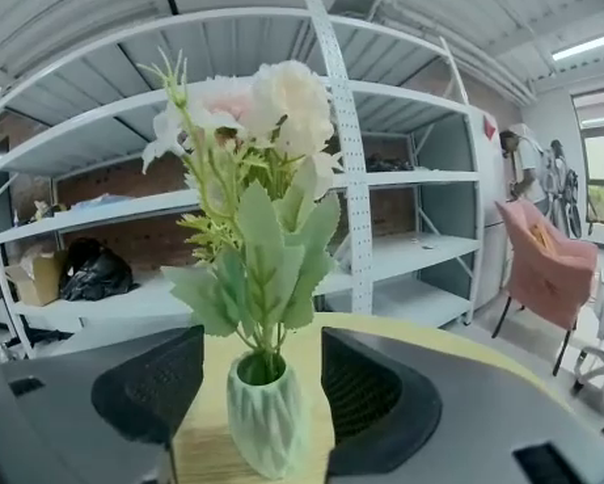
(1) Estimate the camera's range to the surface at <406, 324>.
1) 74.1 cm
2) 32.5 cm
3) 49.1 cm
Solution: 2
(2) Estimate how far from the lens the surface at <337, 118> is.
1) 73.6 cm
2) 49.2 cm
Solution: 1
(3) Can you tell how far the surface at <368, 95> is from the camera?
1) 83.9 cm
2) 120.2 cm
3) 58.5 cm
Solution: 1
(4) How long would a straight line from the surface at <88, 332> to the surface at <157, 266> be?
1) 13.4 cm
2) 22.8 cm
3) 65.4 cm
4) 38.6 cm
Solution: 3
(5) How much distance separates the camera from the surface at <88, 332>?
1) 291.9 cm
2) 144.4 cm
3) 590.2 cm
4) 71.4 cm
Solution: 4
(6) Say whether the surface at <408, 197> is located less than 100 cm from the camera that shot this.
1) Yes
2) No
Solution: 2
